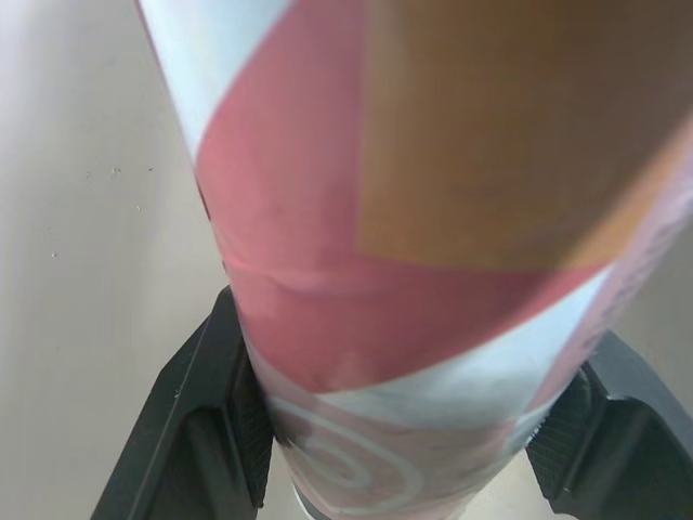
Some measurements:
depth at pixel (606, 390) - 61 millimetres
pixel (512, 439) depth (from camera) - 65 millimetres
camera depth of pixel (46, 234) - 142 millimetres
